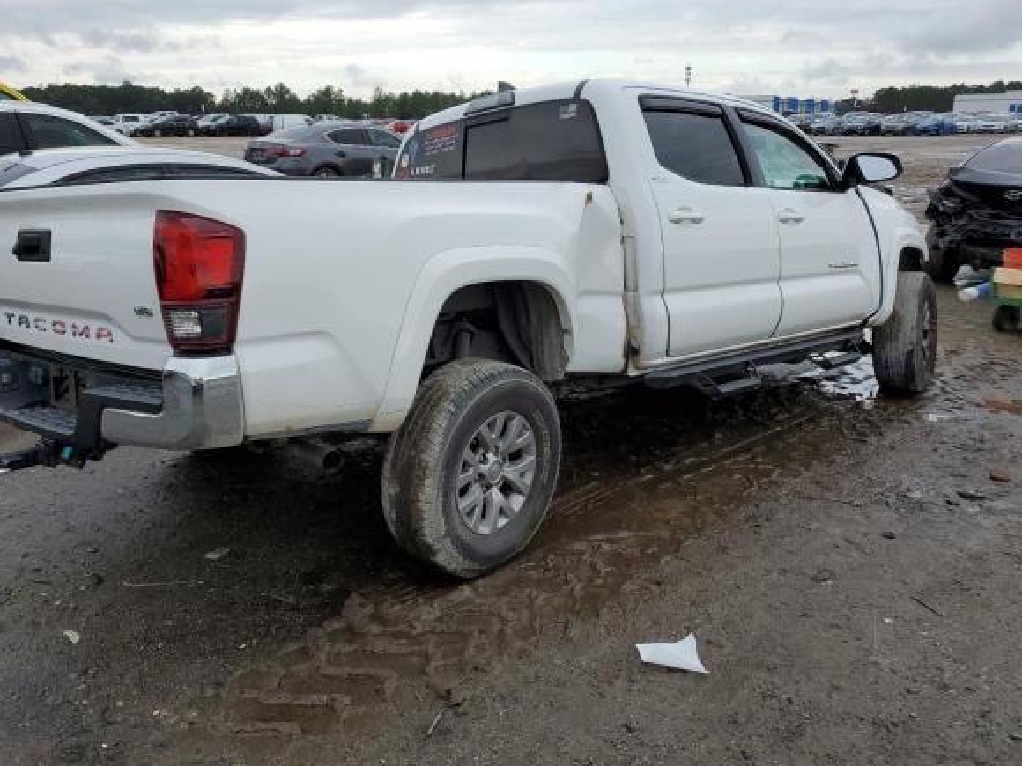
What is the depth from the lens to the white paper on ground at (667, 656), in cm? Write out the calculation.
Edge pixels: (640, 660), (698, 649)
Real size across the view ≈ 19.4 cm
Size in the image = sqrt((698 - 640)^2 + (660 - 649)^2) = 59 px
Focal length ≈ 910 px
Depth = focal length * real size / size in the image = 910 * 19.4 / 59 = 299.2 cm
